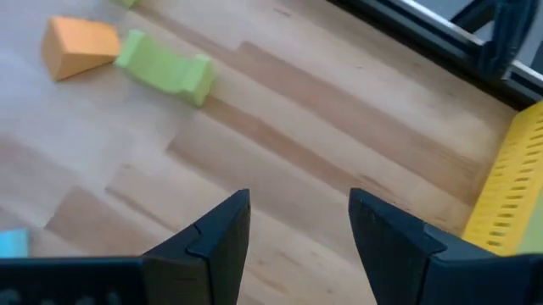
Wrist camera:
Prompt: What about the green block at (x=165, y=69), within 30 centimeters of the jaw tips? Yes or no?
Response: Yes

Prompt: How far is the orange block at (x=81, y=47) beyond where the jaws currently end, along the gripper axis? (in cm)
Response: Around 11.5 centimeters

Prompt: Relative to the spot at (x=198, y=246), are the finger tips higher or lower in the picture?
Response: Higher

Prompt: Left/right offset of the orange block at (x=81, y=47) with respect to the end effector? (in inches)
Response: Left 6.0 inches

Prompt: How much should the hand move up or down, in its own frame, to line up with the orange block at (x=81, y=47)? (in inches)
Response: Up 2.3 inches

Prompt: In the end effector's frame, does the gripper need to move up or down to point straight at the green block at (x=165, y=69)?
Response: Up

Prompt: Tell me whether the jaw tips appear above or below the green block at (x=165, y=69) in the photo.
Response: Below

